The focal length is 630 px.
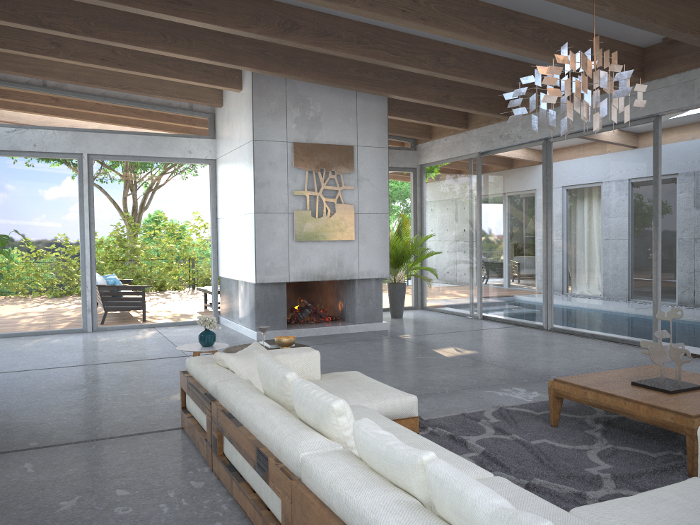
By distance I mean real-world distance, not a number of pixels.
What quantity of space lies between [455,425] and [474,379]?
1526 millimetres

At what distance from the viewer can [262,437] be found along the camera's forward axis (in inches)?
111

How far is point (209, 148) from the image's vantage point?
10164 millimetres

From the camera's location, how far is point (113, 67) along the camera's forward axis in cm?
800

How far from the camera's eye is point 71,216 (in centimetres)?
937

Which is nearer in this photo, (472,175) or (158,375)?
(158,375)

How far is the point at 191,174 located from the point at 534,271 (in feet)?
18.3

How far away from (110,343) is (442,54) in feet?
18.6

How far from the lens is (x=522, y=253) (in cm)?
947

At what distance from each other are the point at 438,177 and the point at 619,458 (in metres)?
8.06

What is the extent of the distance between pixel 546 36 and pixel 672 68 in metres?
1.54

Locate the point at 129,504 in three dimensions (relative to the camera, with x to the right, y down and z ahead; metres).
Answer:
(-1.12, 1.23, 3.20)

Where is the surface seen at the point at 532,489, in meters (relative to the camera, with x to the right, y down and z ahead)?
(0.96, 1.19, 3.28)

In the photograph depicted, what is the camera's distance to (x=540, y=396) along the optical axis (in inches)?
207

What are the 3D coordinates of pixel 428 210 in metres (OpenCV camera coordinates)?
(1.45, -0.97, 11.67)

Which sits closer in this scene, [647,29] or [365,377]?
[365,377]

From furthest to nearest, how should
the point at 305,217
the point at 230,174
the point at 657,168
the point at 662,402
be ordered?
the point at 230,174, the point at 305,217, the point at 657,168, the point at 662,402

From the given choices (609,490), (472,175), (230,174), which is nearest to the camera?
(609,490)

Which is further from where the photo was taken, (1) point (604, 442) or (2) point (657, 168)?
(2) point (657, 168)

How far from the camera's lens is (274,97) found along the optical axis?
844 centimetres

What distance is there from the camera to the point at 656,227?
7338 millimetres

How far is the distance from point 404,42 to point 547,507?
19.6ft

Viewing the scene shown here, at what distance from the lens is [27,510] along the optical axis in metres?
3.15
